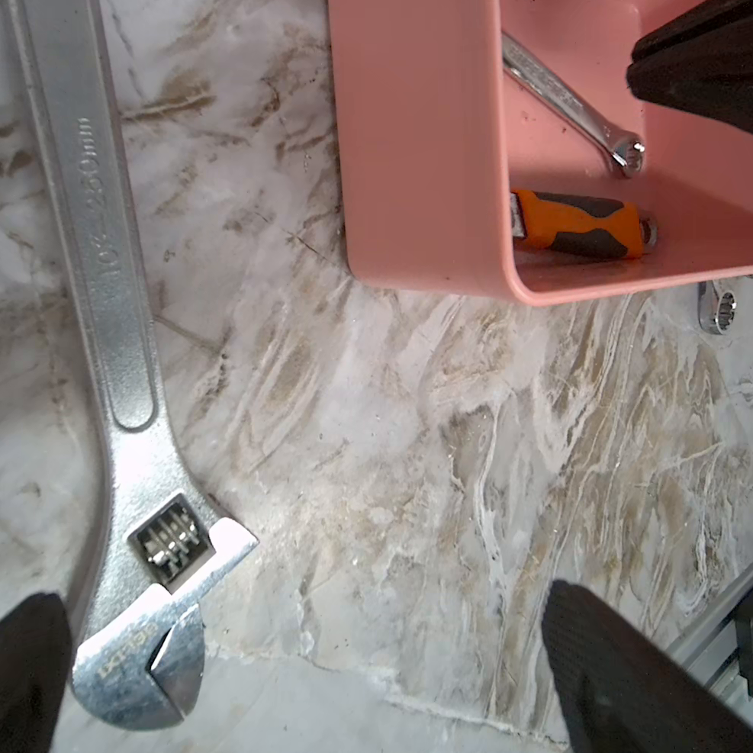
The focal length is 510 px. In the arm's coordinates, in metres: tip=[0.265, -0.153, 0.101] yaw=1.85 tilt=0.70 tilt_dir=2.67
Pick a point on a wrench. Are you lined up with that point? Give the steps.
Wrench: pixel (165, 542)
Spot straight below the gripper: (185, 498)
Gap right in the picture ≈ -0.006 m
Gap up in the picture ≈ -0.012 m
Picture right, in the arm's axes = (cos(yaw), sin(yaw)) = (cos(1.85), sin(1.85)) = (-0.276, 0.961)
Picture up, in the arm's axes = (-sin(yaw), cos(yaw)) = (-0.961, -0.276)
Move = gap right · picture right + gap up · picture up = -0.006 · (-0.276, 0.961) + (-0.012) · (-0.961, -0.276) = (0.013, -0.002) m
New position = tip + move = (0.265, -0.153) + (0.013, -0.002) = (0.278, -0.155) m
Length of the move = √(0.013² + (-0.002)²) = 0.013 m
Lined up (within 0.02 m)? 0.013 < 0.02, so yes
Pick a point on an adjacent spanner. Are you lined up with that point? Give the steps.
Adjacent spanner: pixel (618, 142)
Spot straight below the gripper: (185, 498)
Gap right in the picture ≈ 0.235 m
Gap up in the picture ≈ 0.145 m
Picture right, in the arm's axes = (cos(yaw), sin(yaw)) = (cos(1.85), sin(1.85)) = (-0.276, 0.961)
Picture up, in the arm's axes = (-sin(yaw), cos(yaw)) = (-0.961, -0.276)
Move = gap right · picture right + gap up · picture up = 0.235 · (-0.276, 0.961) + 0.145 · (-0.961, -0.276) = (-0.204, 0.186) m
New position = tip + move = (0.265, -0.153) + (-0.204, 0.186) = (0.061, 0.033) m
Length of the move = √((-0.204)² + 0.186²) = 0.276 m
Lined up (within 0.02 m)? 0.276 ≥ 0.02, so no
